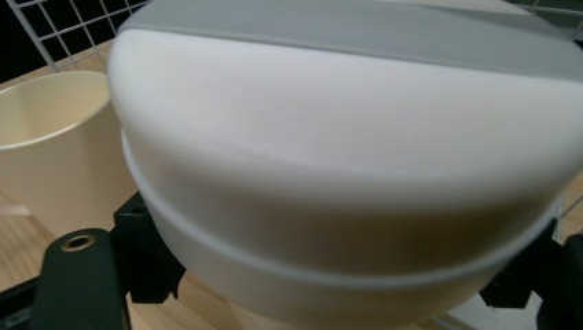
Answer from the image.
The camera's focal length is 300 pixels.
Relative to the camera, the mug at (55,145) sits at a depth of 15 cm.
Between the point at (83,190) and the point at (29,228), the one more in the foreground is the point at (83,190).
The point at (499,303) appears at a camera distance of 8 cm.
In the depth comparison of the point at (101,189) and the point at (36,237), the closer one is the point at (101,189).
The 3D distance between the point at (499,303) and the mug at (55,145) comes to 20 cm.
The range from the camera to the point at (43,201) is 17 cm.
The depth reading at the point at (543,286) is 7 cm.
